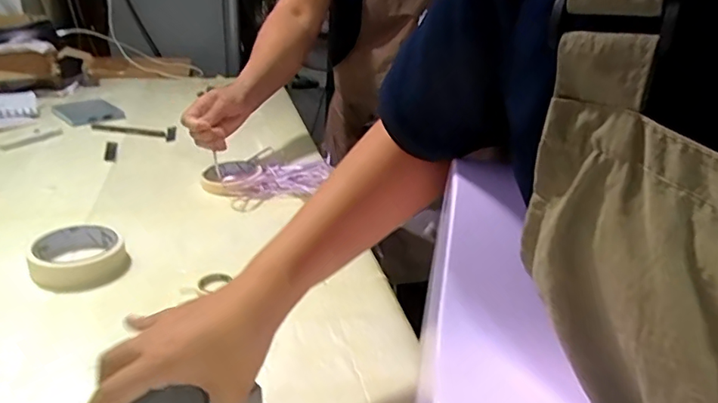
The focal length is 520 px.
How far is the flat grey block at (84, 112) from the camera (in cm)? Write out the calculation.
Edge pixels: (57, 117), (119, 108)
Real span: about 11.9 cm
Span in pixels = sqrt((119 - 57)^2 + (117 - 108)^2) = 63 px
Distance from the camera = focal length * real span / span in pixels = 520 * 11.9 / 63 = 98.2 cm
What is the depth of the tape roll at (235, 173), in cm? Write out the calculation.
Edge pixels: (201, 174), (257, 170)
Real span: about 8.3 cm
Span in pixels = sqrt((257 - 201)^2 + (174 - 170)^2) = 56 px
Distance from the camera = focal length * real span / span in pixels = 520 * 8.3 / 56 = 77.1 cm
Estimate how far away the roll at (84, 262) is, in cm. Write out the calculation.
Edge pixels: (28, 268), (125, 247)
Real span: about 10.4 cm
Span in pixels = sqrt((125 - 28)^2 + (268 - 247)^2) = 99 px
Distance from the camera = focal length * real span / span in pixels = 520 * 10.4 / 99 = 54.6 cm
